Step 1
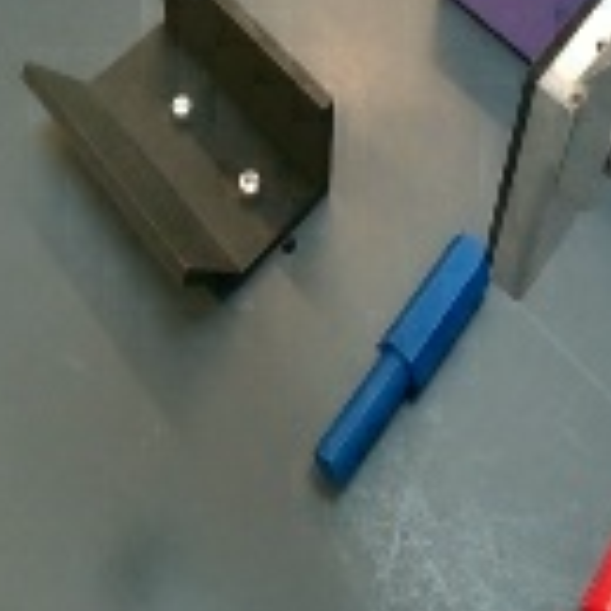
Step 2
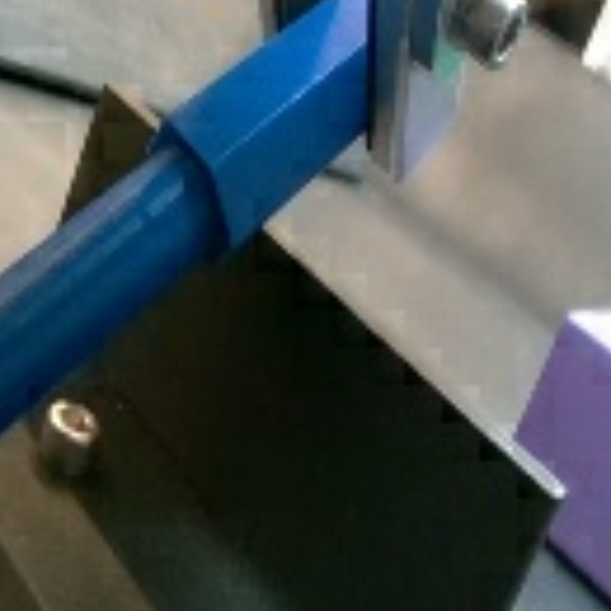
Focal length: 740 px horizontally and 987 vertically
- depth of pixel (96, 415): 15.3 cm
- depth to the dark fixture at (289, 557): 14.0 cm
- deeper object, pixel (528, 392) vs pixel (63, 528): pixel (528, 392)
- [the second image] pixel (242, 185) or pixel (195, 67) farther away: pixel (195, 67)
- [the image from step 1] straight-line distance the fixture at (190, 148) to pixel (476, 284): 14.4 cm
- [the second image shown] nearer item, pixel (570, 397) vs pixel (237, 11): pixel (570, 397)
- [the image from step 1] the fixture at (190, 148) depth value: 35.4 cm
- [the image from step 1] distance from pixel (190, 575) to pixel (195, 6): 19.8 cm
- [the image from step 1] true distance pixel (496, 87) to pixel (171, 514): 22.7 cm
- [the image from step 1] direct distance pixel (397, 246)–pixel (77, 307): 14.6 cm
